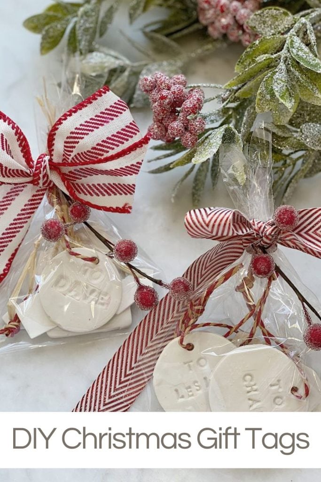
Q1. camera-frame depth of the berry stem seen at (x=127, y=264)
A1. About 52.9 centimetres.

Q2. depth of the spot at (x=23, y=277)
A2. About 53.8 centimetres.

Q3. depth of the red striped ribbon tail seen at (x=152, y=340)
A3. About 52.4 centimetres.

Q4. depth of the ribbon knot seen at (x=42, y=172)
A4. About 53.1 centimetres.

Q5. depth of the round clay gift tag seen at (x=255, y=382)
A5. About 49.3 centimetres.

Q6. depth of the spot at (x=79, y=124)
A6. About 52.9 centimetres.

